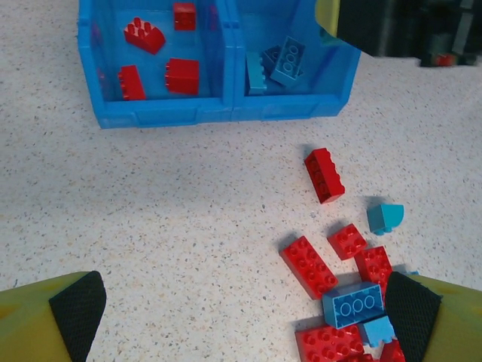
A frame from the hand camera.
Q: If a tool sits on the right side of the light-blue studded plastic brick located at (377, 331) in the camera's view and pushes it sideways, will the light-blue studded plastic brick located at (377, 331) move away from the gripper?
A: No.
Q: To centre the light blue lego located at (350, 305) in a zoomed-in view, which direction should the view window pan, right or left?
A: Right.
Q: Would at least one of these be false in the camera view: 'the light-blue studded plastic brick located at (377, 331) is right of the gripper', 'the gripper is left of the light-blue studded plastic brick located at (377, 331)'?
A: No.
